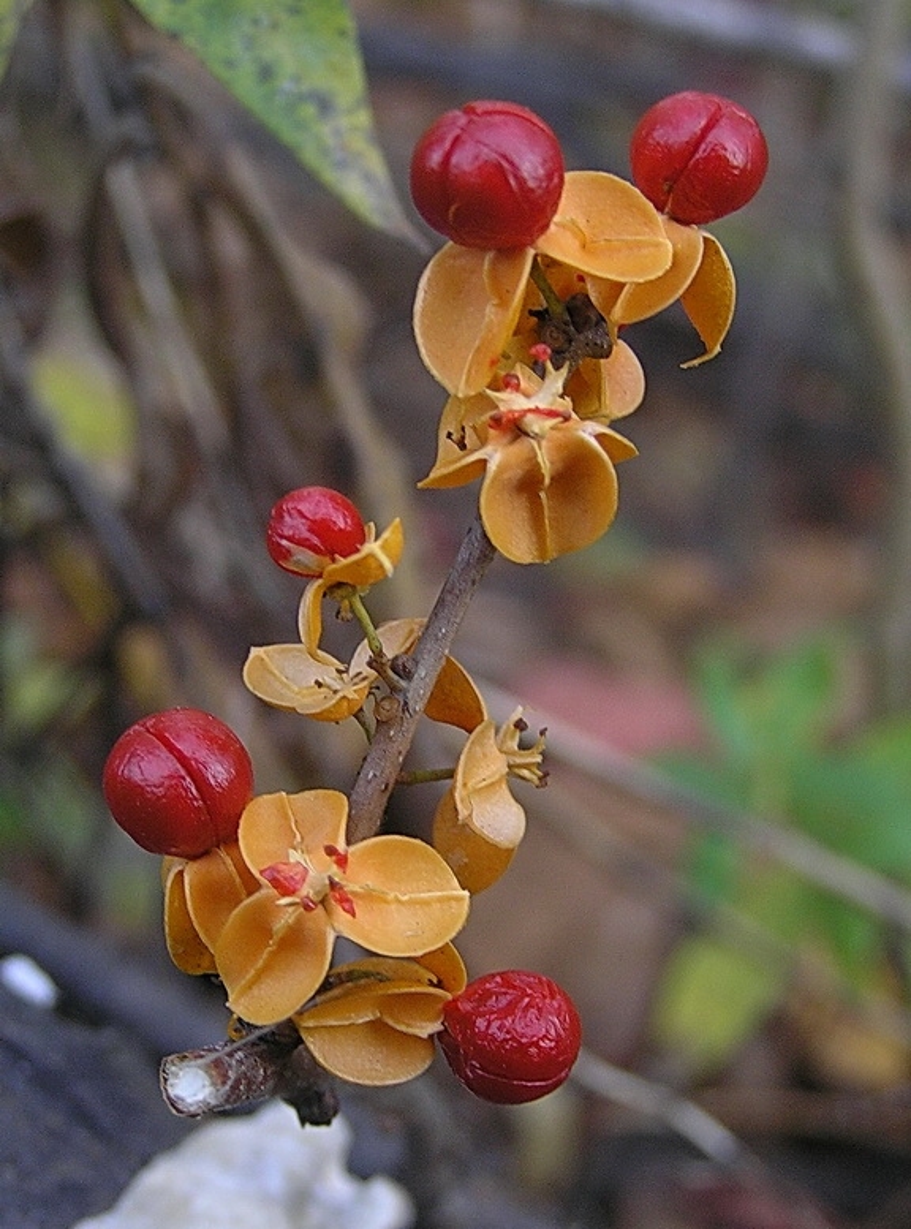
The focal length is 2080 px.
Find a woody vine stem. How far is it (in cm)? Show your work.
Location: (370, 799)
Edges: (233, 1107), (480, 519)
Size in the image = √((480 − 233)² + (1107 − 519)²) = 638 px
True size ≈ 3.3 cm
Depth = focal length × true size / size in the image = 2080 × 3.3 / 638 = 10.8 cm
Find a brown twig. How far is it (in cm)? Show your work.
Location: (418, 685)
Edges: (351, 840), (481, 524)
Size in the image = √((481 − 351)² + (840 − 524)²) = 342 px
True size ≈ 1.8 cm
Depth = focal length × true size / size in the image = 2080 × 1.8 / 342 = 10.9 cm
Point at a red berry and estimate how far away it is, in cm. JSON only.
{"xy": [487, 176], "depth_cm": 10.2}
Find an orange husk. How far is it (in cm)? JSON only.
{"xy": [480, 813], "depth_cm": 10.9}
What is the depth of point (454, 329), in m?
0.106
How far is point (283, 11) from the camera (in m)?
0.142
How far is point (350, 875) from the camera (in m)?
0.104
